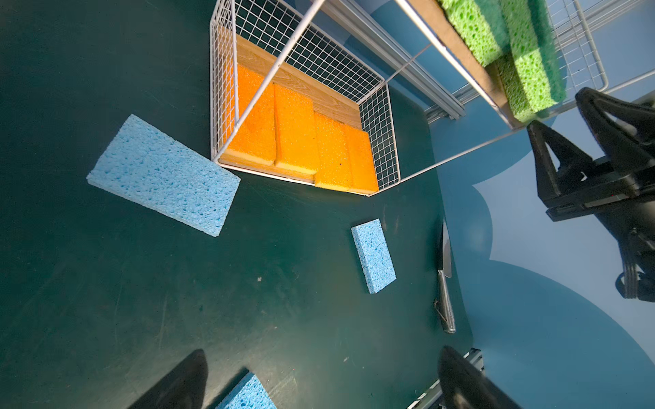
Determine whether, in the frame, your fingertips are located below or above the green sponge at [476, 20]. In the frame, the fingertips are below the green sponge at [476, 20].
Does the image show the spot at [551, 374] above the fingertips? No.
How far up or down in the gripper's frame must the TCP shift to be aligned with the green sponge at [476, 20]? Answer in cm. Go 12.8 centimeters up.
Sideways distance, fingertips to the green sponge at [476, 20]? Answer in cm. Approximately 9.8 centimeters right.
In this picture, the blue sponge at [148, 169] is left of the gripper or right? The blue sponge at [148, 169]? left.
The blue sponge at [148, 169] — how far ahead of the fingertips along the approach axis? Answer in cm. Approximately 16.1 centimeters.
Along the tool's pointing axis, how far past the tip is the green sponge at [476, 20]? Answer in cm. Something like 12.3 centimeters.
